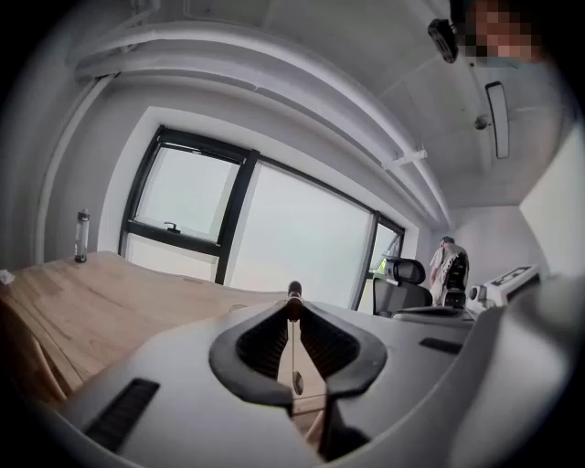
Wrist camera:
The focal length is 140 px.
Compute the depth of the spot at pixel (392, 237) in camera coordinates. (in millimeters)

2130 mm

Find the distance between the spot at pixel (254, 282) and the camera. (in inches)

48.2 in

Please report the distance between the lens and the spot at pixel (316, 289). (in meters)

1.489 m

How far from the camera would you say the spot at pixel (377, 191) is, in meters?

1.365 m

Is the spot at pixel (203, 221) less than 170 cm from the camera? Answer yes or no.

Yes

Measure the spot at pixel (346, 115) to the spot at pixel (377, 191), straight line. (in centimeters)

90.4 cm

